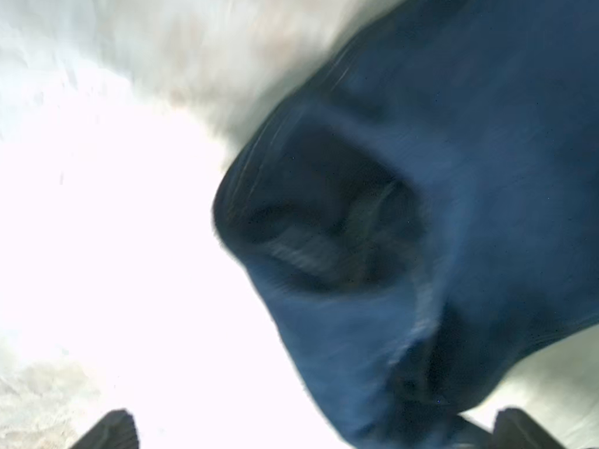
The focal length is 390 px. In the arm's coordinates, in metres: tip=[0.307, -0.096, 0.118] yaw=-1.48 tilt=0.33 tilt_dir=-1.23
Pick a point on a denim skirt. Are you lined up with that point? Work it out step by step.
Denim skirt: pixel (579, 134)
Spot straight below the gripper: (248, 224)
Error right in the picture ≈ 0.164 m
Error up in the picture ≈ 0.033 m
Picture right, in the arm's axes = (cos(yaw), sin(yaw)) = (cos(-1.48), sin(-1.48)) = (0.091, -0.996)
Picture up, in the arm's axes = (-sin(yaw), cos(yaw)) = (0.996, 0.091)
Move = error right × picture right + error up × picture up = 0.164 × (0.091, -0.996) + 0.033 × (0.996, 0.091) = (0.048, -0.160) m
Target = tip + move = (0.307, -0.096) + (0.048, -0.160) = (0.355, -0.256) m
Distance to move = √(0.048² + (-0.160)²) = 0.167 m
Lined up (within 0.02 m)? 0.167 ≥ 0.02, so no
